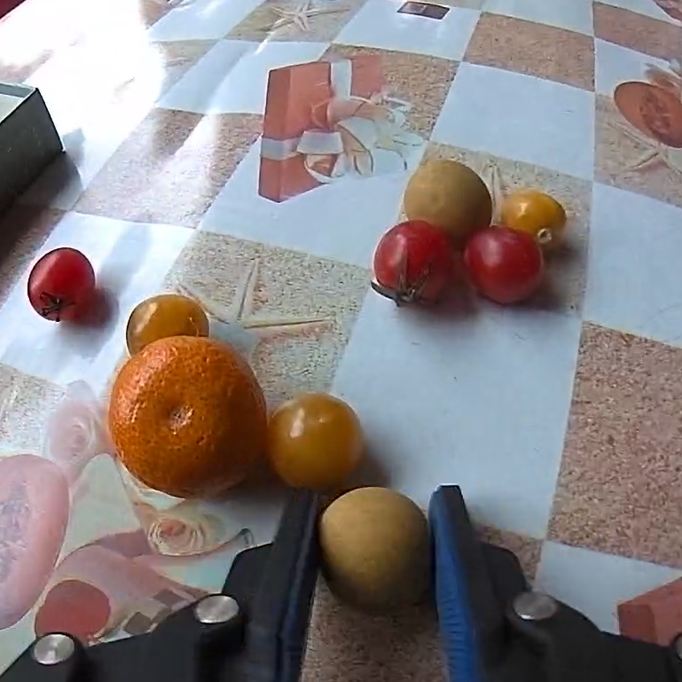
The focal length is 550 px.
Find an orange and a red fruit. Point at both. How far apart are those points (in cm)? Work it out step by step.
Orange: pixel (185, 401), depth ≈ 11.0 cm
Red fruit: pixel (500, 257), depth ≈ 14.3 cm
Difference in the image plane ≈ 8.3 cm
Depth difference = 14.3 - 11.0 = 3.3 cm
Distance = √(difference in the image plane² + depth difference²) = √(8.3² + 3.3²) = 8.9 cm
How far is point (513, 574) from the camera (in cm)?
9.0
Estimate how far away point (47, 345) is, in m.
0.15
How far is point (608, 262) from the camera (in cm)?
16.3
